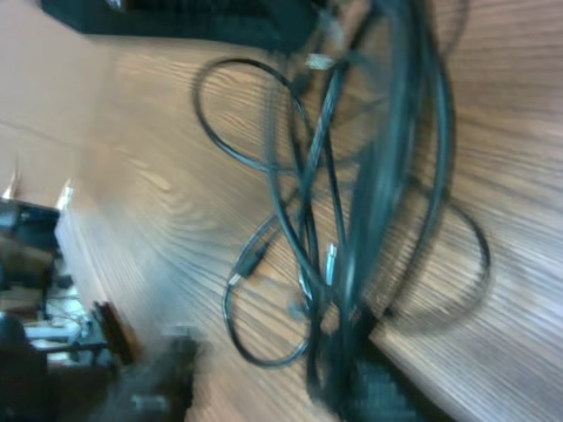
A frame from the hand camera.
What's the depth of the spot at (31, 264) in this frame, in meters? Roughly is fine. Roughly 3.42 meters
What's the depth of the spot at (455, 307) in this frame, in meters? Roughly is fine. Roughly 0.21 meters
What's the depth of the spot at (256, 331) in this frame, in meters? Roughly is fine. Roughly 0.32 meters
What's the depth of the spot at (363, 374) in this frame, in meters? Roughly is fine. Roughly 0.08 meters
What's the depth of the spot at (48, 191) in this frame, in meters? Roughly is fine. Roughly 0.83 meters
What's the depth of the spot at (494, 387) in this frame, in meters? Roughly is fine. Roughly 0.19 meters
